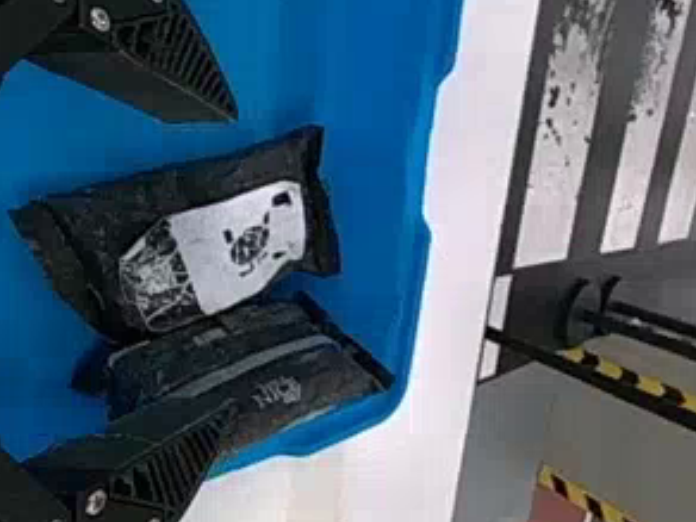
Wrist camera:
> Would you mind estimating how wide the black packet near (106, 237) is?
About 2.8 inches, judging by the image.
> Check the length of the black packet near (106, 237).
close to 5.3 inches
